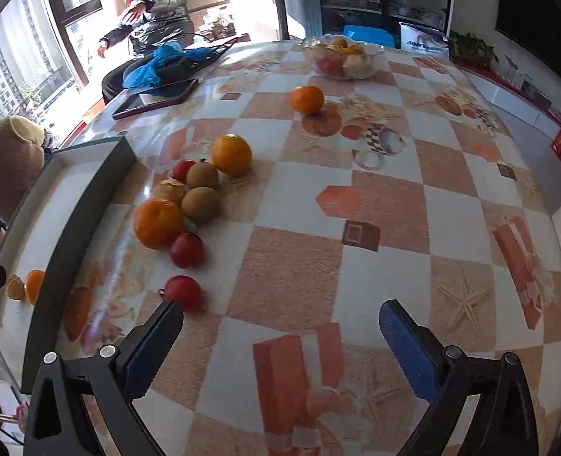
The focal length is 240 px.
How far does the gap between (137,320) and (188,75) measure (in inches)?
15.88

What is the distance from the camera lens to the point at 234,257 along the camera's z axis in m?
0.156

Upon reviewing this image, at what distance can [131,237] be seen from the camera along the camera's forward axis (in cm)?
17.3

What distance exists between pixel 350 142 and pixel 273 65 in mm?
238

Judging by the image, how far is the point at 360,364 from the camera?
4.42 inches

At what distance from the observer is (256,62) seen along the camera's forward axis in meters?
0.345

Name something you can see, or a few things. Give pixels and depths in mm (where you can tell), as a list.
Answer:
- single orange (307,100): 212 mm
- tabletop (452,216): 154 mm
- glass bowl (343,59)

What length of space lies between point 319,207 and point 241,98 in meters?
0.197

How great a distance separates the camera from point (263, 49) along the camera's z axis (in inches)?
15.30

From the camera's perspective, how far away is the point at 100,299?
0.478ft

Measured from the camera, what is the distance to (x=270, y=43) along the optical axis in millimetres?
414

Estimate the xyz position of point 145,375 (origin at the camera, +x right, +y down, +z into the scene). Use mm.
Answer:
(-49, 54, 64)

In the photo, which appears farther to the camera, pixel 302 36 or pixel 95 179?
pixel 302 36

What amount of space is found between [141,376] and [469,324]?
0.181m

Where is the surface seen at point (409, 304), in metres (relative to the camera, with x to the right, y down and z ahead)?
(0.079, 0.047, 0.126)

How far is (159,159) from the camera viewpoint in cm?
22.3

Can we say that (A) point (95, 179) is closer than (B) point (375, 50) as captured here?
Yes
